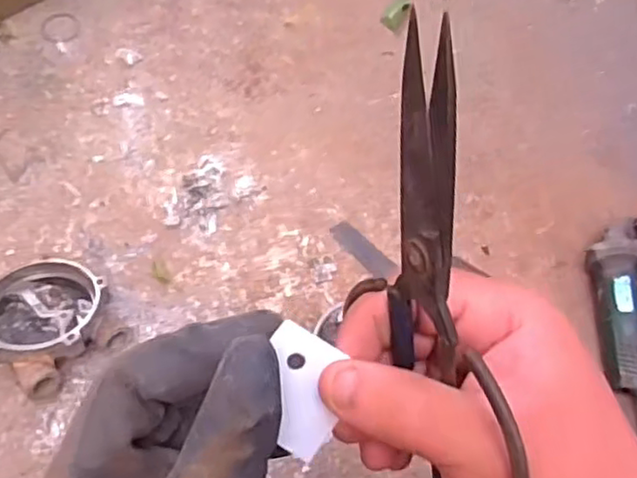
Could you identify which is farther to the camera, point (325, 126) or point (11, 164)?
point (325, 126)

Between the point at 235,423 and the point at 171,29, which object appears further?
the point at 171,29

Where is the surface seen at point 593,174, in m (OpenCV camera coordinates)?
(0.458, -0.108, 1.134)

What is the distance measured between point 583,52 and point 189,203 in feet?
2.78

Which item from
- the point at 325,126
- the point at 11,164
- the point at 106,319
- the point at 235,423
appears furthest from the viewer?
the point at 325,126

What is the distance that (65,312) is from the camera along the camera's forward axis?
0.96m

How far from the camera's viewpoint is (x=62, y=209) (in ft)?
3.58

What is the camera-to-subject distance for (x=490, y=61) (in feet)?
4.11

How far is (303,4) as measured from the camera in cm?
138.2

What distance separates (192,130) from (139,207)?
191 millimetres

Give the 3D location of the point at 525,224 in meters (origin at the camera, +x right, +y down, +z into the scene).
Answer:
(0.332, -0.025, 1.097)

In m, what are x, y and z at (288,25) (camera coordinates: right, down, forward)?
(-0.063, -0.433, 1.356)

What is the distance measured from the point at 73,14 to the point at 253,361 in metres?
1.25

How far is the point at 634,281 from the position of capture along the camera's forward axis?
1.00m

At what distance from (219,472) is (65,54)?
119.7 cm

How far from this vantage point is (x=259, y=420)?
0.21m

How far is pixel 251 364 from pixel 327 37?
3.929 feet

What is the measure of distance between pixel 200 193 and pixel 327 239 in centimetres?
21.5

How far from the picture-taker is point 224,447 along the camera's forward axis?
20.8cm

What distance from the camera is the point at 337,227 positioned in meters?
1.09

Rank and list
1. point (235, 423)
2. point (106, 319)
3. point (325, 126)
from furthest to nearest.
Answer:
point (325, 126), point (106, 319), point (235, 423)

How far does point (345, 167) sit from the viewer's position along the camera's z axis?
116.3cm
